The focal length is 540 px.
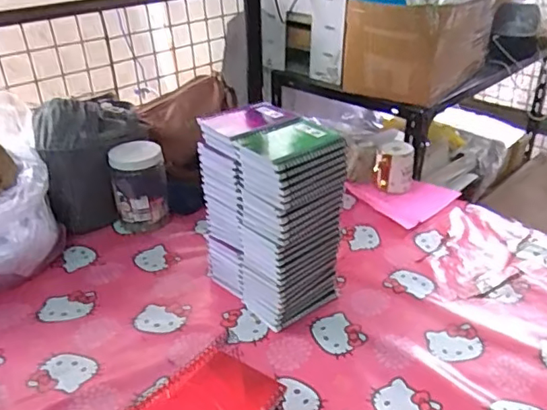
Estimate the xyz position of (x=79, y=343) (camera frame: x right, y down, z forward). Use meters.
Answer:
(-0.287, 0.204, 0.814)

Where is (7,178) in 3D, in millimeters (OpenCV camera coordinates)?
(-485, -48, 1014)

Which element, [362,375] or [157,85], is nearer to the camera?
[362,375]

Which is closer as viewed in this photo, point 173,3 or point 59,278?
point 59,278

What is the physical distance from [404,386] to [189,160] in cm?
68.2

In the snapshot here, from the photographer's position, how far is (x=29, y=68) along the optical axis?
3.490ft

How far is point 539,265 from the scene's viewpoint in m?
0.919

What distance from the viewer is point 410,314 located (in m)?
0.833

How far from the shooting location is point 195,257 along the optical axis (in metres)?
0.974

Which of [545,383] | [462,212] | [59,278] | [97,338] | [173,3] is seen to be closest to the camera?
[545,383]

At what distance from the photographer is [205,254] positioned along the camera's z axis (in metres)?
0.973

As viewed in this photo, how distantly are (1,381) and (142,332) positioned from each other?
19.1 centimetres

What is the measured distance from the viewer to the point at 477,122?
5.827 feet

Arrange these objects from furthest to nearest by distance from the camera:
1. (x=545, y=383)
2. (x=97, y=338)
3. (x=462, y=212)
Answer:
(x=462, y=212)
(x=97, y=338)
(x=545, y=383)

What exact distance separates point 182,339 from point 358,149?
605mm

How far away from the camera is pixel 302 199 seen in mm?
733

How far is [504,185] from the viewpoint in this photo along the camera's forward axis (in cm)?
162.8

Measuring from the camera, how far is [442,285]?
0.891 meters

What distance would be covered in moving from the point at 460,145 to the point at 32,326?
117.7 centimetres

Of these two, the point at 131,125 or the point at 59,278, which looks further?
the point at 131,125

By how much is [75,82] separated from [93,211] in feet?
0.985

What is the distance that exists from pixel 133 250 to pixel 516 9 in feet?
3.882

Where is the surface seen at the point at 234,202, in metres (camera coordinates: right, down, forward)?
(-0.057, -0.003, 0.798)
